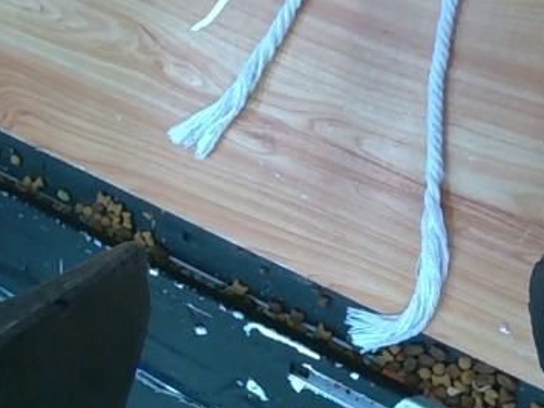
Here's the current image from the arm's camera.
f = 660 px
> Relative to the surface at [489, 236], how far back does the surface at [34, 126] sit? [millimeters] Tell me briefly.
Around 134 millimeters deeper.
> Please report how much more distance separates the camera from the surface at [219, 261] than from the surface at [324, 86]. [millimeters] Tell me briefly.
81 millimeters.
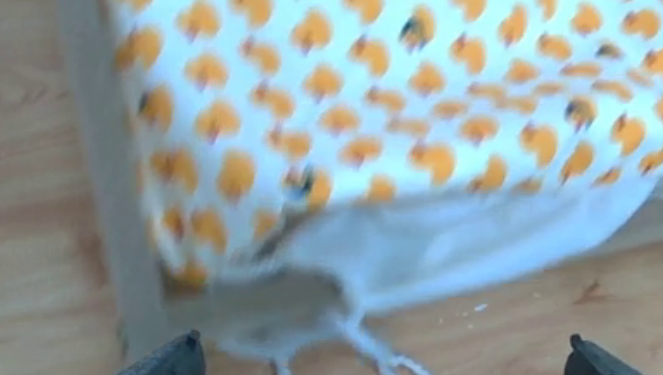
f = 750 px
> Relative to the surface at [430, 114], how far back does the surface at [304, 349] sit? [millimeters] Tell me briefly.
Around 120 millimeters deeper.
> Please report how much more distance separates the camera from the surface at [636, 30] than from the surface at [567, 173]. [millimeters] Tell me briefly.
52 millimeters.
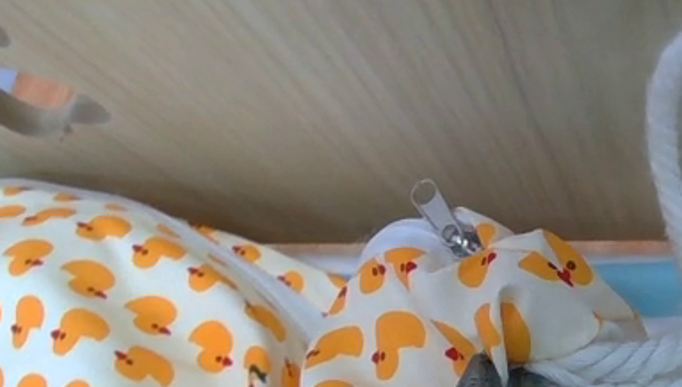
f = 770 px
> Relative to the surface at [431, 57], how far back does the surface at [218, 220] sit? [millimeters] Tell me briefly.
Around 148 millimeters deeper.
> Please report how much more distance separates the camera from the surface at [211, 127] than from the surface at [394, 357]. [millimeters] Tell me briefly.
120 millimeters.
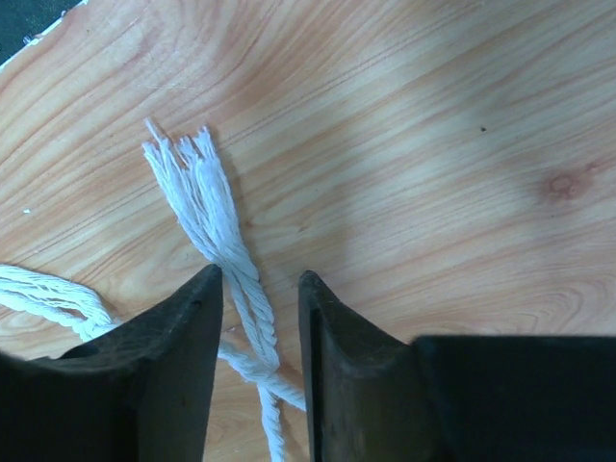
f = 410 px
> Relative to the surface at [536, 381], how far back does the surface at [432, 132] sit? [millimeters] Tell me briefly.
Around 91 millimeters deeper.
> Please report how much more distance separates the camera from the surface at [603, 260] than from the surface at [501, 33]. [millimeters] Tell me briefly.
36 millimeters.
